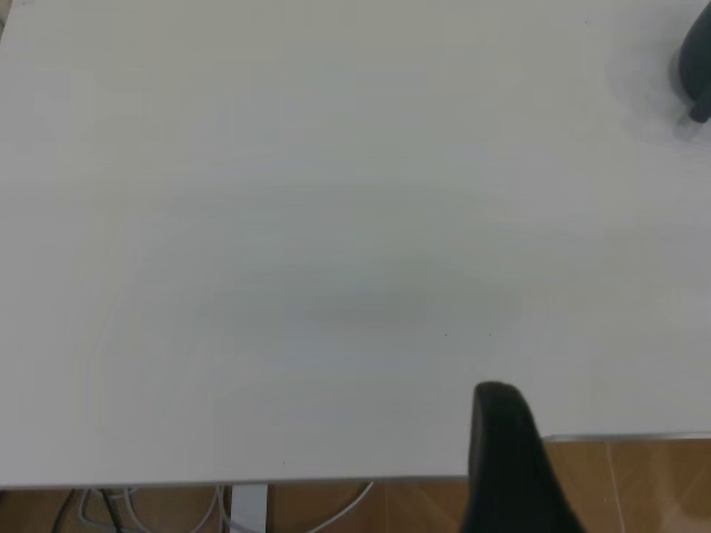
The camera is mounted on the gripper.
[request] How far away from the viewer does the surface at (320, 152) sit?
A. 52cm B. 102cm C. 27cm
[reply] A. 52cm
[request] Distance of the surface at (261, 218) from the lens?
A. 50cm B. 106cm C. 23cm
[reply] A. 50cm
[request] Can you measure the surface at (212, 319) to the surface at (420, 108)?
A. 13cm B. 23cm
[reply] B. 23cm
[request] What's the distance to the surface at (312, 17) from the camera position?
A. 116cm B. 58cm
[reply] B. 58cm
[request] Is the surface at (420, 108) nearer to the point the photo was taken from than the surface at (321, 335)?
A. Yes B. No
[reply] B. No
